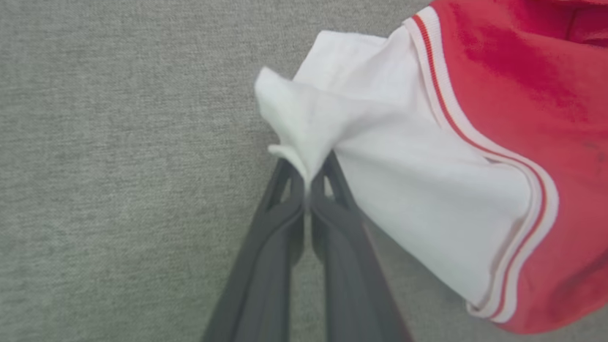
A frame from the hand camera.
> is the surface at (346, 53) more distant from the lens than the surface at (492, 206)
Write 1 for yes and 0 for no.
1
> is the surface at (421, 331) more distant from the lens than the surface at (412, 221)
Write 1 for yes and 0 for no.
1
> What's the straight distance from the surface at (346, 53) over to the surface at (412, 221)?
8.1 cm
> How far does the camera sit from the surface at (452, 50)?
16.6 cm
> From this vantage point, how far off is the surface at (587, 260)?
14.9 cm
